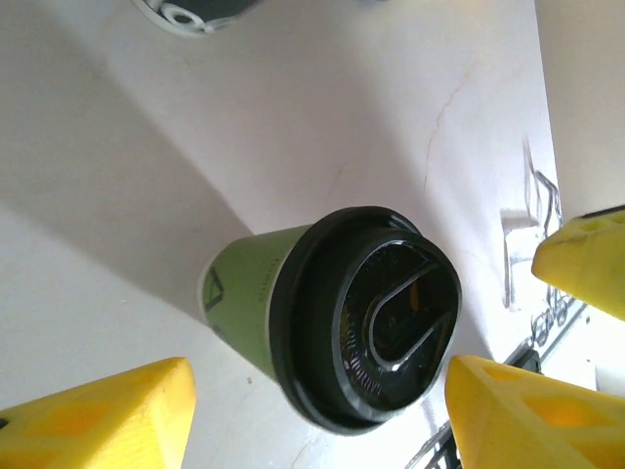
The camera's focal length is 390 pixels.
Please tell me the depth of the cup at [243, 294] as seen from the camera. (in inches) About 6.2 inches
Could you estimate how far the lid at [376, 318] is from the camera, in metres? About 0.138 metres
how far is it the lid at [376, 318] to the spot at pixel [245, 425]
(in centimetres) About 14.9 centimetres
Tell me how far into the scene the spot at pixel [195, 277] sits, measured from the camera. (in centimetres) About 21.9 centimetres
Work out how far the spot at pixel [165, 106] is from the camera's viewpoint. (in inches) About 8.2 inches
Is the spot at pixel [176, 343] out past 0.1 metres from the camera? Yes
